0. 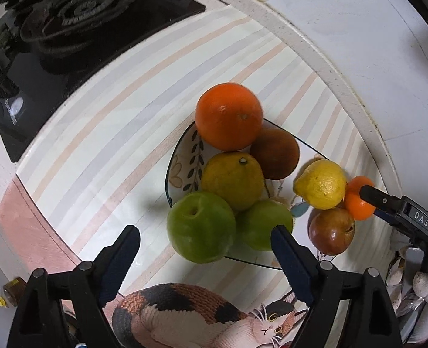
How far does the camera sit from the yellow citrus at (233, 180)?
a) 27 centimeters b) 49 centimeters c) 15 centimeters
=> c)
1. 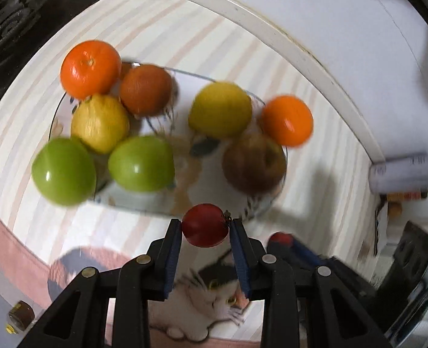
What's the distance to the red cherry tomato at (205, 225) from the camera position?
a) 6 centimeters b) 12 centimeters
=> b)
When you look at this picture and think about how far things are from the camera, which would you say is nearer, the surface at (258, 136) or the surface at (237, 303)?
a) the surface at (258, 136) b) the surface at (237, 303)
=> a)
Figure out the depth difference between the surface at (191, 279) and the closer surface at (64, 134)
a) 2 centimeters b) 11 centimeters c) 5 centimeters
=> c)
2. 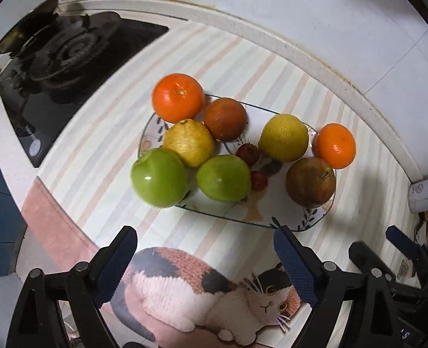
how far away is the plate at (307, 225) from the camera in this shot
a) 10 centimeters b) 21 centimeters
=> b)
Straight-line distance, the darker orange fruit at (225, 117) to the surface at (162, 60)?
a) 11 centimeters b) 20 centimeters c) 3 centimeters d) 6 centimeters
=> b)
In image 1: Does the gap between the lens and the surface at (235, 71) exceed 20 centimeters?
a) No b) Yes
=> b)
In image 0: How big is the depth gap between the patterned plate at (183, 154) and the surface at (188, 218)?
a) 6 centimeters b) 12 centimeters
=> a)
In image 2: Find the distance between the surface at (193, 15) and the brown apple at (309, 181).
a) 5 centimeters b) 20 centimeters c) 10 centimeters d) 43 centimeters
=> d)
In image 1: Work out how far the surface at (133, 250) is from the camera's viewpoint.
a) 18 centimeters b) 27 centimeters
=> a)
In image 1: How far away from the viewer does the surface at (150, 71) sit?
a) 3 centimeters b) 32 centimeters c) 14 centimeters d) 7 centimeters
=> c)
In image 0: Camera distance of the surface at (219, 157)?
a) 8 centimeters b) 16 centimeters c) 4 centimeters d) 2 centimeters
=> b)
